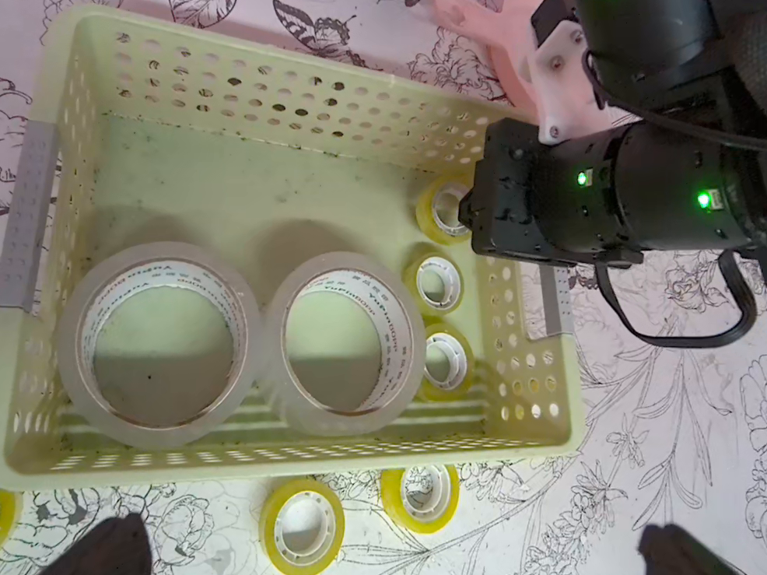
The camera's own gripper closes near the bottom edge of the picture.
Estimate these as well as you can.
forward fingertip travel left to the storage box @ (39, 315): 0.134 metres
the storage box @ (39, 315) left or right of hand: left
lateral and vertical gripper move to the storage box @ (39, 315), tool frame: left: 0.158 metres / down: 0.040 metres
